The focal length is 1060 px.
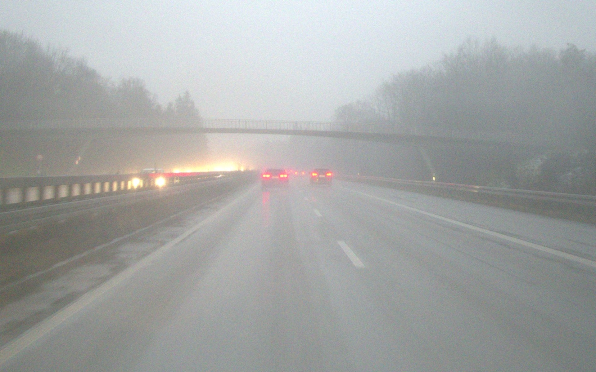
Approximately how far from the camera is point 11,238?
1737cm

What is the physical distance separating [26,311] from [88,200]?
1249 cm

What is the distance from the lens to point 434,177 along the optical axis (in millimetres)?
67160

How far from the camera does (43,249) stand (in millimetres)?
16178

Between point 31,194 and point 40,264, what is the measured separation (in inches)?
157

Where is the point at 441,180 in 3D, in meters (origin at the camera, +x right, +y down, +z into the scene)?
(9.17, -0.09, 67.06)

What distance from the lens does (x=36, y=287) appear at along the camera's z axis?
42.5ft

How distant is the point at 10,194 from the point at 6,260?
286 centimetres

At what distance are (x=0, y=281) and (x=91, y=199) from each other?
11.7 m

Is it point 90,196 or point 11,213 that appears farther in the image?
point 90,196

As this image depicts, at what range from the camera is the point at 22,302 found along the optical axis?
38.9 ft

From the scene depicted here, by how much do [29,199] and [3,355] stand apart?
10296 mm

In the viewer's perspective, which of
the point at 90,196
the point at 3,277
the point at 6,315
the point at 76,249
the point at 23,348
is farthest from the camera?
the point at 90,196

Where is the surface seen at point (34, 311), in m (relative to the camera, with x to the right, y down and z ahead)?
(-2.82, 1.38, 11.47)

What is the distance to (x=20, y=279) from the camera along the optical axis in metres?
13.0

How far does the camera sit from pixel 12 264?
46.5ft

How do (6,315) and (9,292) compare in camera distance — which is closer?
(6,315)

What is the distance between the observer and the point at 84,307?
1161 cm

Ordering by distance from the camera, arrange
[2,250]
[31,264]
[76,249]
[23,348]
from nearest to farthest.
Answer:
1. [23,348]
2. [31,264]
3. [2,250]
4. [76,249]

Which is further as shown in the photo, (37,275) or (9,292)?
(37,275)

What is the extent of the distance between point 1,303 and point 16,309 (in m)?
0.20

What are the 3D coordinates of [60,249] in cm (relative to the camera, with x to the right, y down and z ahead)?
(-377, 107, 1703)

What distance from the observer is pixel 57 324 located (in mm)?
10274
